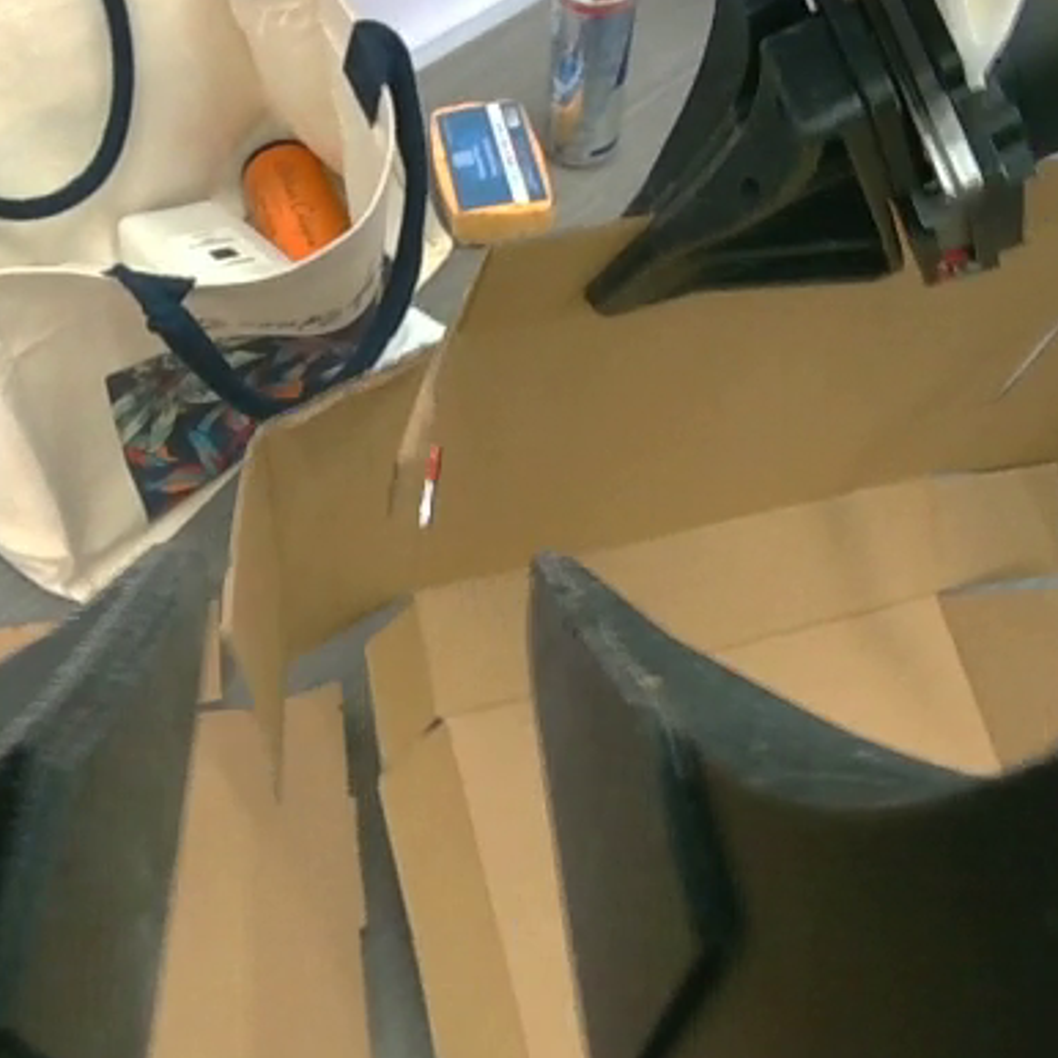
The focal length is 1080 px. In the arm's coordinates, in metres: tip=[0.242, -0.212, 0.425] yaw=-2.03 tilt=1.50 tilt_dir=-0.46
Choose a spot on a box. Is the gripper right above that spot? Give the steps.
Box: pixel (790, 470)
Going straight down, the gripper lands at: (444, 992)
Error right in the image ≈ 0.159 m
Error up in the image ≈ 0.186 m
Image right, in the arm's axes = (cos(yaw), sin(yaw)) = (cos(-2.03), sin(-2.03)) = (-0.443, -0.896)
Image up, in the arm's axes = (-sin(yaw), cos(yaw)) = (0.896, -0.443)
Move = error right · image right + error up · image up = 0.159 · (-0.443, -0.896) + 0.186 · (0.896, -0.443) = (0.096, -0.225) m
Goal = tip + move = (0.242, -0.212) + (0.096, -0.225) = (0.338, -0.437) m
Length of the move = √(0.096² + (-0.225)²) = 0.245 m
Lined up (within 0.02 m)? 0.245 ≥ 0.02, so no
